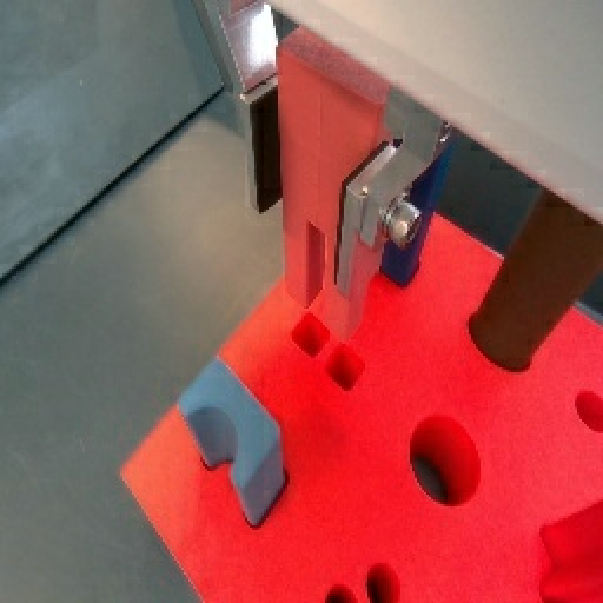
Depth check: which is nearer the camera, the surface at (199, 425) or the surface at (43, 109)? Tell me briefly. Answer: The surface at (199, 425) is closer.
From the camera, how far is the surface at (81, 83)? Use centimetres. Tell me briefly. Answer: Its depth is about 33.8 centimetres.
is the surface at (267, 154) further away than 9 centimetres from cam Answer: yes
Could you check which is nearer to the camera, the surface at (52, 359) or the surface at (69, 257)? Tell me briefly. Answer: It looks like the surface at (52, 359) is nearer.
